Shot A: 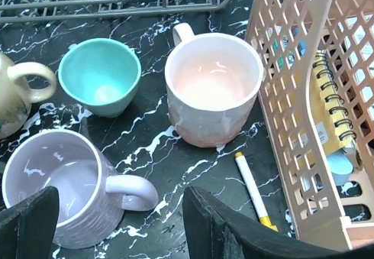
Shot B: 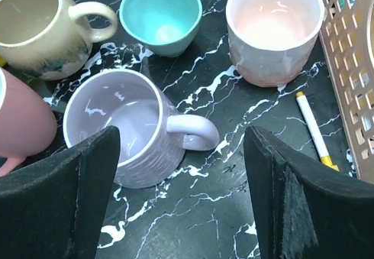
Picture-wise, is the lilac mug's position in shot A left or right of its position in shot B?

left

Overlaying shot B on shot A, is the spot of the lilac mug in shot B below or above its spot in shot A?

above

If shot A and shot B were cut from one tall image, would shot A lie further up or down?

up

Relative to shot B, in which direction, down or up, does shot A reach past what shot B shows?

up

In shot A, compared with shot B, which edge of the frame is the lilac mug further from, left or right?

right

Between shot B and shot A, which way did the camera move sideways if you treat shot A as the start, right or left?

left

